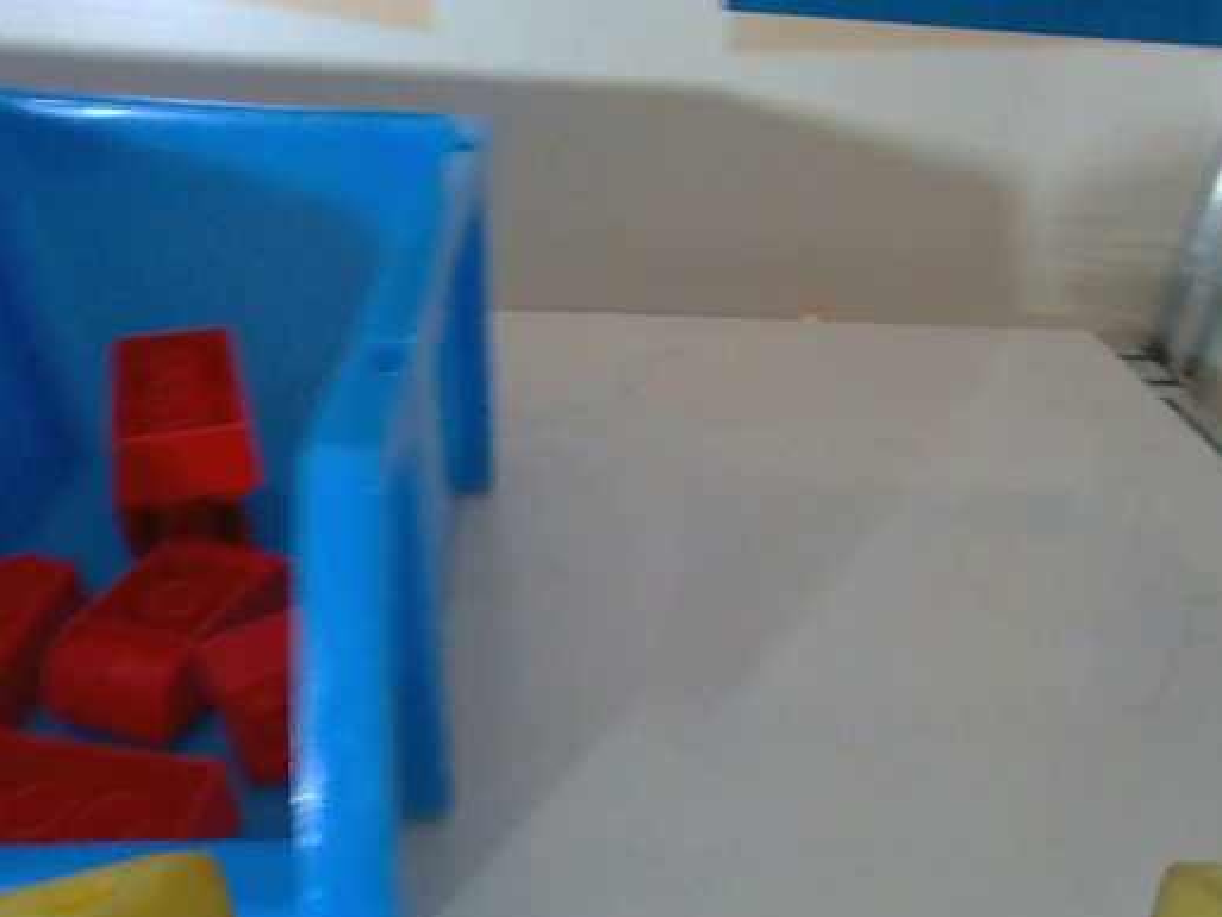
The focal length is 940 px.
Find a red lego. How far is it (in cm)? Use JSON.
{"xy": [120, 672], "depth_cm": 21.0}
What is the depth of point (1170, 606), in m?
0.300
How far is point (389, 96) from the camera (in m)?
0.428
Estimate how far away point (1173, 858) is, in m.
0.221
